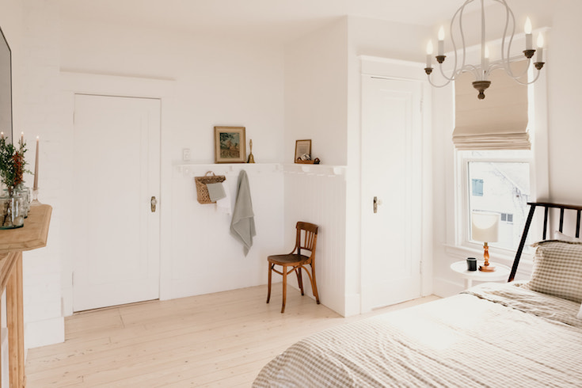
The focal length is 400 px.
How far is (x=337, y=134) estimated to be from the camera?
3.76m

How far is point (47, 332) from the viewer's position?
10.3ft

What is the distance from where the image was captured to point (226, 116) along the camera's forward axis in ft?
14.4

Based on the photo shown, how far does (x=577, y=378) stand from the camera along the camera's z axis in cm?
162

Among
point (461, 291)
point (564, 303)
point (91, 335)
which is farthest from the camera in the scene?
point (461, 291)

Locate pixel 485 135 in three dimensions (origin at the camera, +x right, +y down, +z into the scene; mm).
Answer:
(1697, -509, 3531)

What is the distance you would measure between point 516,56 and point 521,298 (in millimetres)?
1992

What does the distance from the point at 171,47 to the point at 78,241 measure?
2.11 metres

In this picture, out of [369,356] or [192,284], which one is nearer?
[369,356]

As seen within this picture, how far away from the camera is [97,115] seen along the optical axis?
149 inches

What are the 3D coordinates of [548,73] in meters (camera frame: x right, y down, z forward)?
(1.96, -0.92, 3.07)

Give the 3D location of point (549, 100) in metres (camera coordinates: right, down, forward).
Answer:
(1.98, -0.72, 3.09)

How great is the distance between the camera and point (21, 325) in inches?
84.0

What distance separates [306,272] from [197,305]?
1.17 meters

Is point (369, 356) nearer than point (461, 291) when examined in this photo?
Yes

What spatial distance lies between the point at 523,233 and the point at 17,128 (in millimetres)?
3874

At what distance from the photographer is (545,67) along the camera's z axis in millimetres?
3074

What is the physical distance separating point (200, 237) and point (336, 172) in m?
1.67

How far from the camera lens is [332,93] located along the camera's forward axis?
3816mm

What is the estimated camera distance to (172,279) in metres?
4.20

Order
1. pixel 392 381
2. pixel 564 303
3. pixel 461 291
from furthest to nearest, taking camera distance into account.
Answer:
1. pixel 461 291
2. pixel 564 303
3. pixel 392 381

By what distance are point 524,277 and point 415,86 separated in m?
1.99

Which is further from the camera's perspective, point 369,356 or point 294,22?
point 294,22
